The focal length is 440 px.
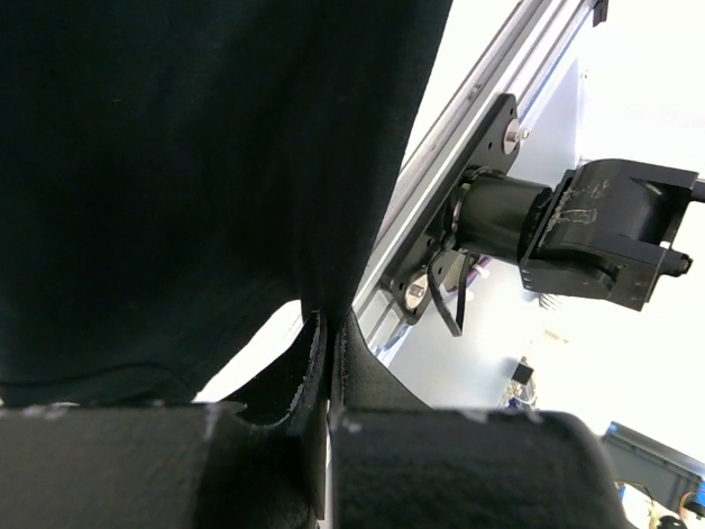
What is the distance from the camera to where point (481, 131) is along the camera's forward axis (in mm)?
342

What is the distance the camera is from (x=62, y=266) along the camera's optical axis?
0.466 ft

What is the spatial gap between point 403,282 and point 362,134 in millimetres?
184

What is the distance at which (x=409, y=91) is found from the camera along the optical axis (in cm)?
14.1

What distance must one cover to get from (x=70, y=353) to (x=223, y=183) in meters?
0.082

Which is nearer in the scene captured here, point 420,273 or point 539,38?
point 420,273

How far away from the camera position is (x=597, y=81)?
0.534 m

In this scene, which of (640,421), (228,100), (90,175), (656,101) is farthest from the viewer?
(640,421)

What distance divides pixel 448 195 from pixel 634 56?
34.4 centimetres

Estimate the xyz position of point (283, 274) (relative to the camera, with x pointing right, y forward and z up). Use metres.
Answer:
(-0.031, 0.199, -0.005)

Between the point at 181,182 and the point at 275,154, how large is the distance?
37 millimetres

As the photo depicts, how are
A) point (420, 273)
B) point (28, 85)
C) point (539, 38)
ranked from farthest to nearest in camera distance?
point (539, 38)
point (420, 273)
point (28, 85)

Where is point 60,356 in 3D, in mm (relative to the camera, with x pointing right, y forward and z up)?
(-100, 150, -32)

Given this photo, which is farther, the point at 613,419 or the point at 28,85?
the point at 613,419

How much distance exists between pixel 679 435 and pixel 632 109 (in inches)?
67.06

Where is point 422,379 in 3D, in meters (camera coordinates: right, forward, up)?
(0.068, 0.426, -0.111)

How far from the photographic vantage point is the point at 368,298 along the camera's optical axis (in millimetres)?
302

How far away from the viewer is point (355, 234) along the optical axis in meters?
0.147

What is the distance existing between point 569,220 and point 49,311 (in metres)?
0.270

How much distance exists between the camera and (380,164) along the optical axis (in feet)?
0.472

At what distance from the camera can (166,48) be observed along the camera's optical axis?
5.45 inches

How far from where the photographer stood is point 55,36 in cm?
11.8
